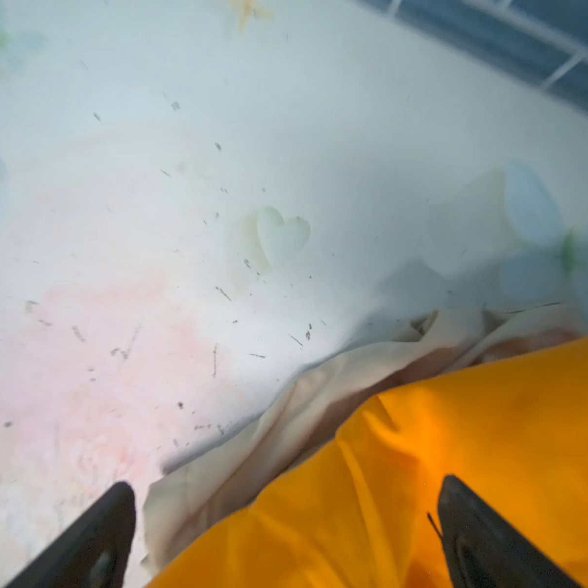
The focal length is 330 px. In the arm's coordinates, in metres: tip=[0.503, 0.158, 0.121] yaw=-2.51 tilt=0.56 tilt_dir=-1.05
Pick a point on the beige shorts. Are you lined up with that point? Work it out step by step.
Beige shorts: pixel (310, 407)
Where the gripper would land: (263, 416)
Error right in the image: about 0.026 m
Error up in the image: about 0.006 m
Image right, in the arm's axes = (cos(yaw), sin(yaw)) = (cos(-2.51), sin(-2.51)) = (-0.807, -0.590)
Image up, in the arm's axes = (-sin(yaw), cos(yaw)) = (0.590, -0.807)
Move = error right * image right + error up * image up = 0.026 * (-0.807, -0.590) + 0.006 * (0.590, -0.807) = (-0.017, -0.020) m
New position = tip + move = (0.503, 0.158) + (-0.017, -0.020) = (0.486, 0.138) m
Length of the move = sqrt((-0.017)^2 + (-0.020)^2) = 0.026 m
Lined up (within 0.02 m)? 0.026 >= 0.02, so no
